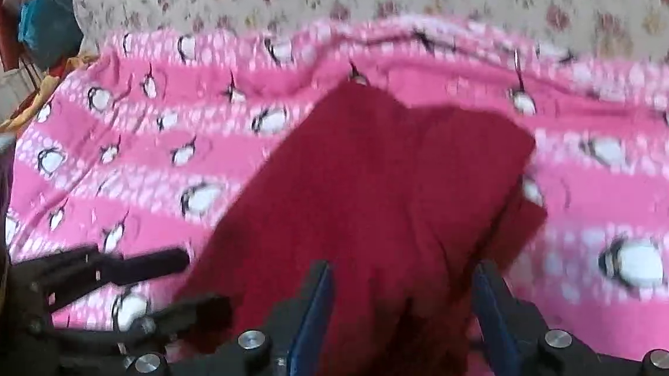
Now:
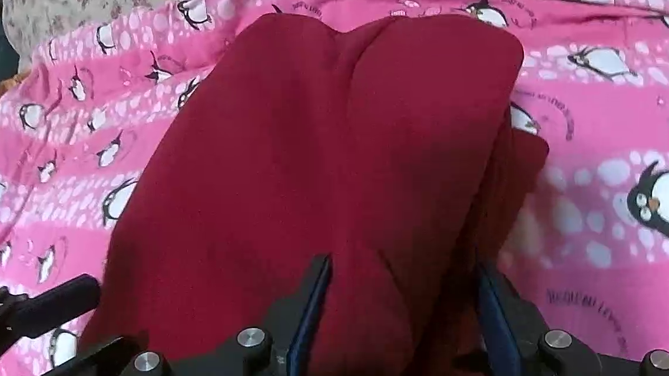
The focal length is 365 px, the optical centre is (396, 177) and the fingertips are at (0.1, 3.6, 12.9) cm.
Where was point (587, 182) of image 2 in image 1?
[571, 241]
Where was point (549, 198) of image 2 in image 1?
[541, 249]
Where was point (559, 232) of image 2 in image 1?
[544, 273]
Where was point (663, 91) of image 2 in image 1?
[649, 181]
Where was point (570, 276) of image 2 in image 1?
[547, 306]
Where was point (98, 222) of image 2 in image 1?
[176, 212]
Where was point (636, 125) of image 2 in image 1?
[620, 204]
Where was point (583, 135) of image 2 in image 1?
[576, 207]
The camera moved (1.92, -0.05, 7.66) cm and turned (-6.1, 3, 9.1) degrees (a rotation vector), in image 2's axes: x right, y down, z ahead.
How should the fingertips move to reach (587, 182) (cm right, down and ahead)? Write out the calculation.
In image 1: (571, 241)
Lens distortion: too large to triangulate
Depth ≈ 16.6 cm
Right of the camera ≈ 9.6 cm
Down from the camera ≈ 0.2 cm
Offset = (right, down, depth) - fingertips = (9.6, 0.2, 16.6) - (0.1, 3.6, 12.9) = (9.5, -3.4, 3.7) cm
Between the fingers? no
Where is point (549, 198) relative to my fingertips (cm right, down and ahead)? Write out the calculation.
In image 1: (541, 249)
Lens distortion: too large to triangulate
Depth ≈ 16.5 cm
Right of the camera ≈ 7.4 cm
Down from the camera ≈ 1.0 cm
Offset = (right, down, depth) - fingertips = (7.4, 1.0, 16.5) - (0.1, 3.6, 12.9) = (7.3, -2.6, 3.6) cm
Between the fingers? no
